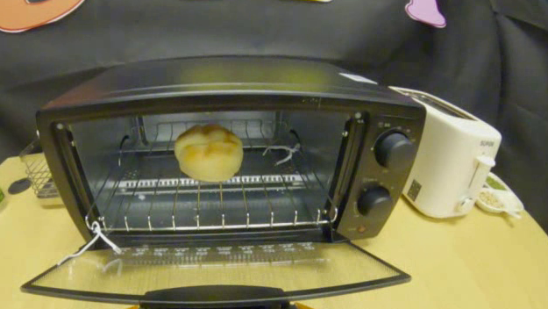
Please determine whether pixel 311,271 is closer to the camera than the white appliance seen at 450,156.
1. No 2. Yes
2
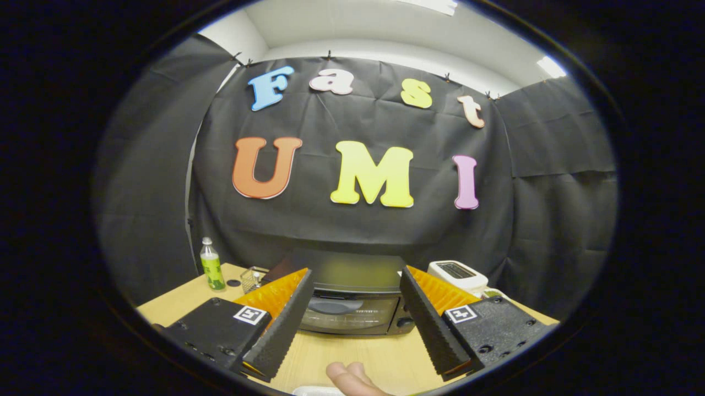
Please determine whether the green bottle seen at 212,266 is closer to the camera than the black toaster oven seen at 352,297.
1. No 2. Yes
1
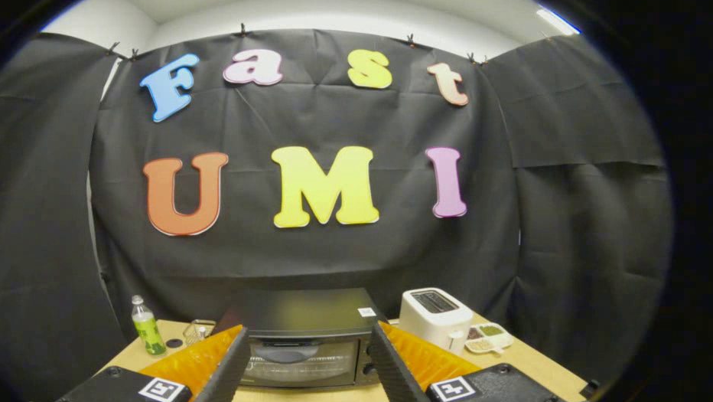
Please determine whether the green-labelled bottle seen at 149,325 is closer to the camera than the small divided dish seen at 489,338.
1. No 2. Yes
2
